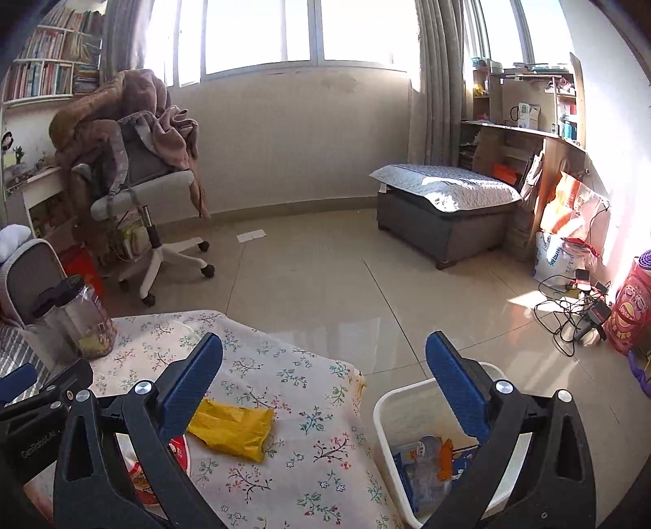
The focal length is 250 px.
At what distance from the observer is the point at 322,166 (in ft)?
5.362

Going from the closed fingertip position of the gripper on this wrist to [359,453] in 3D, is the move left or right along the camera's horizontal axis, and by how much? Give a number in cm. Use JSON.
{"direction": "right", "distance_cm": 4.0}

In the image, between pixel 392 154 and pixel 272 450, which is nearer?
pixel 272 450

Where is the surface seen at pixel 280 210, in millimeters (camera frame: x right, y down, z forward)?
(-316, -390, 1732)

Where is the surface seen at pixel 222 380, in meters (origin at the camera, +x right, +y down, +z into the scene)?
(-0.160, 0.176, 0.336)

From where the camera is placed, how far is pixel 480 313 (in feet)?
2.545

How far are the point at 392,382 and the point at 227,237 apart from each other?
127.7cm

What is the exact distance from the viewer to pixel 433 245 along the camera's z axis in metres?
1.048

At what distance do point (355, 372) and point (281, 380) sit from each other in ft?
0.436

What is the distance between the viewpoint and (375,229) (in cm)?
144.8

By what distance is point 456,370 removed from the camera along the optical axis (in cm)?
7.9

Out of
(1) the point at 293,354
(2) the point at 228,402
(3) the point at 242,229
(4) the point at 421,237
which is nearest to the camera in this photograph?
(2) the point at 228,402

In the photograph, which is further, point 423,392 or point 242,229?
point 242,229

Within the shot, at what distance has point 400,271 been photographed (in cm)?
105.8

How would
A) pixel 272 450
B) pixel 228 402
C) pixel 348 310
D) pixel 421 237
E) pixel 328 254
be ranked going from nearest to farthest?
pixel 272 450
pixel 228 402
pixel 348 310
pixel 421 237
pixel 328 254

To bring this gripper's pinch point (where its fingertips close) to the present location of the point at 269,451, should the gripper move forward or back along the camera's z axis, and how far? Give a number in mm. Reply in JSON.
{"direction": "forward", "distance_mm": 104}

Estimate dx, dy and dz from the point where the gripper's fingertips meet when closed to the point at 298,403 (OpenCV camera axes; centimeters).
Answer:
(-3.7, 14.5, 16.7)

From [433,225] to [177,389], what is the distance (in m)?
1.094

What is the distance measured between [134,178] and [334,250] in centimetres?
99.4

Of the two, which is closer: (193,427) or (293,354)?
(193,427)

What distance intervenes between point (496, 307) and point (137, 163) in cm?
155.1

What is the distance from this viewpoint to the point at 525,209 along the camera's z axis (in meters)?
0.955

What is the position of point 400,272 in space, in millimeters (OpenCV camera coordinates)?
(322, 26, 1050)

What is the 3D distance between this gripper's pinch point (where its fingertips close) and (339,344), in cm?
63.5

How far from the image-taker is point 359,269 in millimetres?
1092

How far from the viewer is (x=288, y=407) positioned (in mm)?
291

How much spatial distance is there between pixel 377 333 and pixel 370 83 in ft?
5.170
